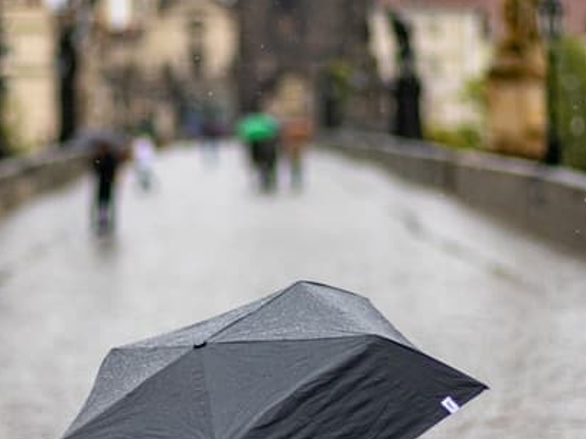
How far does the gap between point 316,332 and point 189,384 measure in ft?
0.82

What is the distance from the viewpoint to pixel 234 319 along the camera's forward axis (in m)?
3.63

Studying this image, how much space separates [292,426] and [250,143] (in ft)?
143

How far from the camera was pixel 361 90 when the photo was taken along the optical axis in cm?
7893

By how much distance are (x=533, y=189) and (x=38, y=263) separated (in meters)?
7.56

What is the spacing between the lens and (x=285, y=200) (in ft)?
124

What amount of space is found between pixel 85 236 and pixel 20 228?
2.04m

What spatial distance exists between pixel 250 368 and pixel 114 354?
40cm

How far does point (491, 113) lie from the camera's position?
120ft

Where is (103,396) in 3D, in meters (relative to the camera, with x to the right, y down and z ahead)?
(-0.33, 0.30, 3.53)

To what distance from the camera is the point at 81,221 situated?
31.5 meters

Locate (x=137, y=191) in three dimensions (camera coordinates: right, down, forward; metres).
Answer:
(-3.28, -0.59, 43.22)

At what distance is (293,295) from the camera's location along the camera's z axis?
147 inches

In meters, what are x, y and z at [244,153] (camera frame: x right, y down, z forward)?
(-1.77, -2.41, 75.00)

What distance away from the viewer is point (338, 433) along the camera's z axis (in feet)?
10.9

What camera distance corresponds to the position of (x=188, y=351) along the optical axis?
11.4ft

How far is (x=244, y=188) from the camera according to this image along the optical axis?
145ft

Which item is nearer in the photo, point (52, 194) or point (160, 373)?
point (160, 373)

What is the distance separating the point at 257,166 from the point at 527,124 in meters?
10.5
